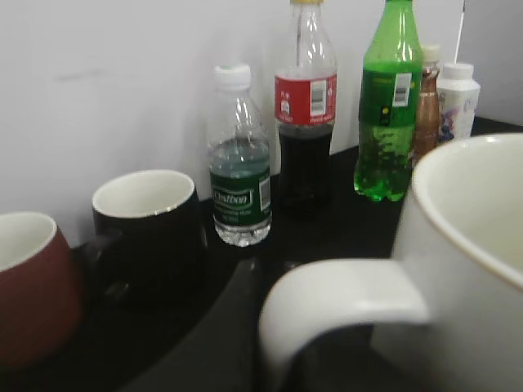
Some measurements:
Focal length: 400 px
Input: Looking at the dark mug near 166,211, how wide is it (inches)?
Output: 2.7 inches
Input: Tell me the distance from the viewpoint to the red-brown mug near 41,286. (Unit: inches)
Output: 9.0 inches
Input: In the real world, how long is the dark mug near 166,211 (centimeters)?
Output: 9.9 centimeters
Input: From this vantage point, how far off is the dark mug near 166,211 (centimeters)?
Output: 26.0 centimeters
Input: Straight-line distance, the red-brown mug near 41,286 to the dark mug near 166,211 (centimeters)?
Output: 8.1 centimeters
